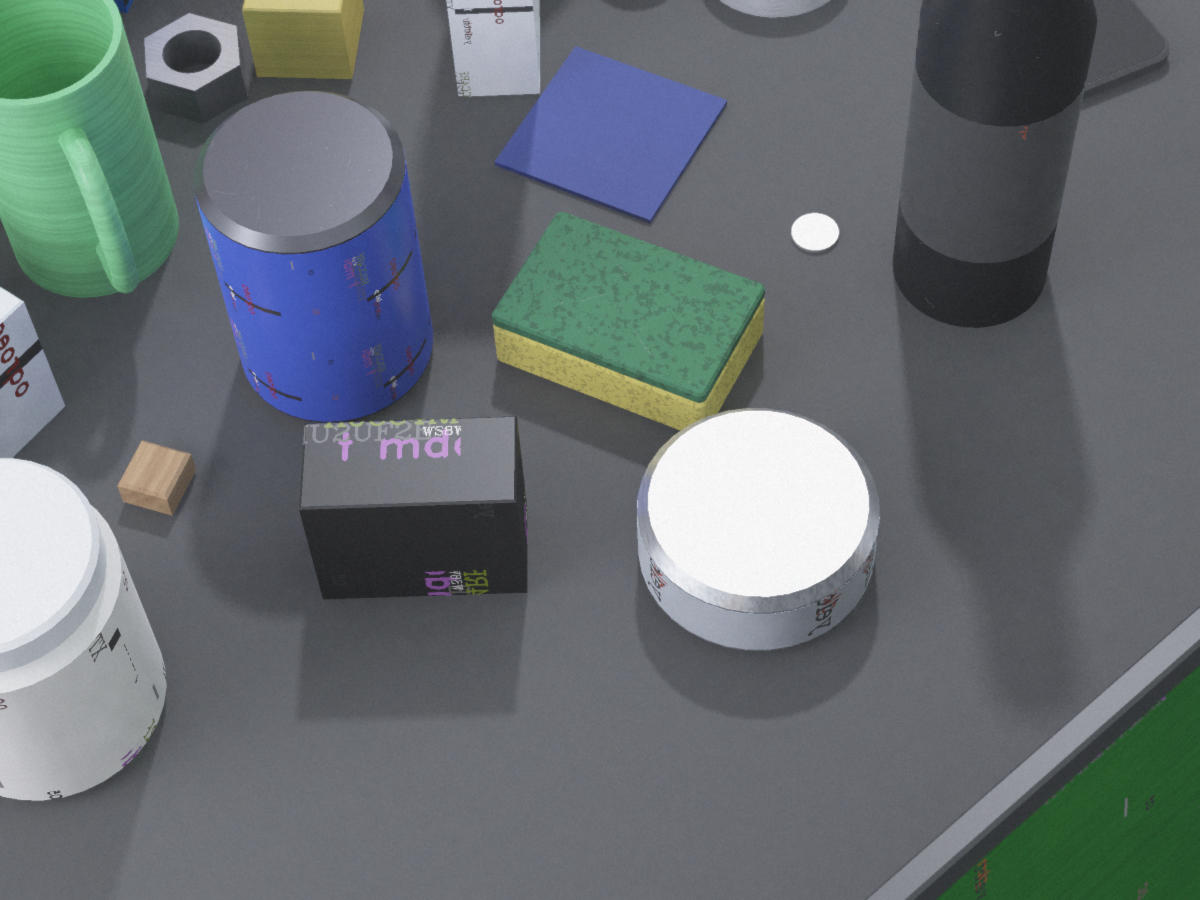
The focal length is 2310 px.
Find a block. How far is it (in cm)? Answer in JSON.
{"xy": [157, 477], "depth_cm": 84.8}
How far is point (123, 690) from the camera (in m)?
0.76
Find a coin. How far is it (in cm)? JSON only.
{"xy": [815, 233], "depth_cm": 91.5}
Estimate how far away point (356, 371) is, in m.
0.85
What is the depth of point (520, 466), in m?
0.81
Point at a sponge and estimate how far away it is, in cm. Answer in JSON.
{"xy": [629, 322], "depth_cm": 86.0}
